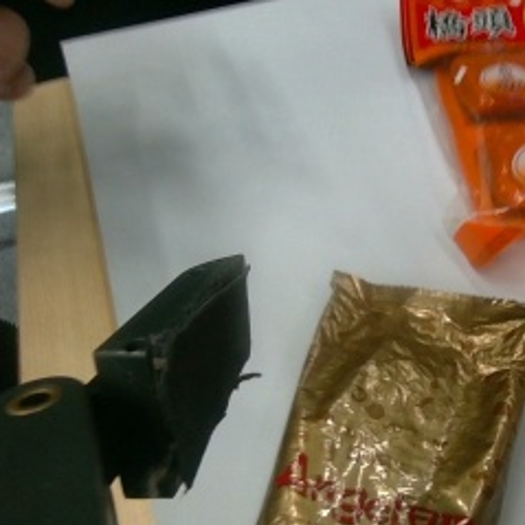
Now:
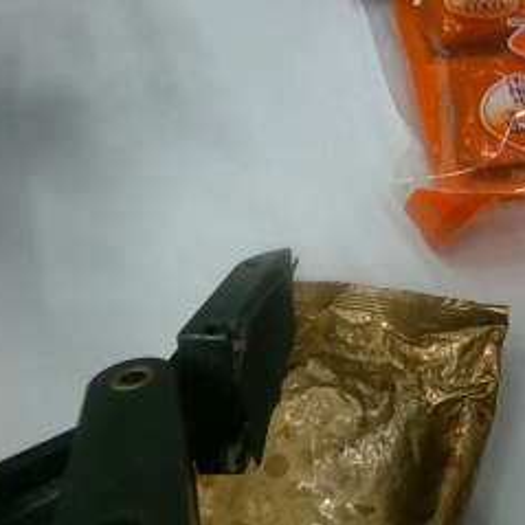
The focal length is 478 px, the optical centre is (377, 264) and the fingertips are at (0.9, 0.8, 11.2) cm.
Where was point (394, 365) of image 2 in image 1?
[454, 348]
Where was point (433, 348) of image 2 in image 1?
[484, 335]
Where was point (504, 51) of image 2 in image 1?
out of view
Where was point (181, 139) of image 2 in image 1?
[270, 176]
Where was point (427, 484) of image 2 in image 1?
[485, 426]
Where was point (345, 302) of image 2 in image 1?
[414, 302]
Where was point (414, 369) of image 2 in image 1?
[470, 351]
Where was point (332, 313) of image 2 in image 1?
[405, 310]
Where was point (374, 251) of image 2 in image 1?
[428, 267]
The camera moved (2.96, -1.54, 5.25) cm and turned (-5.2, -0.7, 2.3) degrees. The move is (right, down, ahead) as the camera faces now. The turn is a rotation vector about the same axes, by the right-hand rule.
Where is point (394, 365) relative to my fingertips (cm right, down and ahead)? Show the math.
In image 1: (454, 348)
Lens distortion: small
Without the rotation = (454, 348) rotated by (5.2, 0.7, -2.3) degrees = (462, 301)
Parallax in x = 462 - 394 = 68 px
Pixels from centre = 462 - 377 = 85 px
Depth = (focal length * move right - pixels from centre * move ahead) / parallax = (478 * 2.96 - 85 * 5.25) / 68 = (1414.88 - 446.25) / 68 = 968.63 / 68 = 14.2 cm
Right of the camera = (x - centre x) * depth / focal length = (394 - 377) * 14.2 / 478 = 0.5 cm
Down from the camera = (y - centre y) * depth / focal length = (365 - 264) * 14.2 / 478 = 3.0 cm
From the fingertips = (right, down, depth) - fingertips = (0.5, 3.0, 14.2) - (0.9, 0.8, 11.2) = (-0.4, 2.2, 3.0) cm
Between the fingers? no
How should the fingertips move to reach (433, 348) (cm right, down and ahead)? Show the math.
In image 1: (484, 335)
Lens distortion: small
Without the rotation = (484, 335) rotated by (5.2, 0.7, -2.3) degrees = (491, 287)
Parallax in y = 287 - 348 = -61 px
Pixels from centre = 287 - 264 = 23 px
Depth = (focal length * move down - pixels from centre * move ahead) / parallax = (478 * (-1.54) - 23 * 5.25) / (-61) = (-736.12 - 120.75) / (-61) = -856.87 / (-61) = 14.0 cm
Right of the camera = (x - centre x) * depth / focal length = (433 - 377) * 14.0 / 478 = 1.6 cm
Down from the camera = (y - centre y) * depth / focal length = (348 - 264) * 14.0 / 478 = 2.5 cm
From the fingertips = (right, down, depth) - fingertips = (1.6, 2.5, 14.0) - (0.9, 0.8, 11.2) = (0.7, 1.7, 2.8) cm
Between the fingers? no
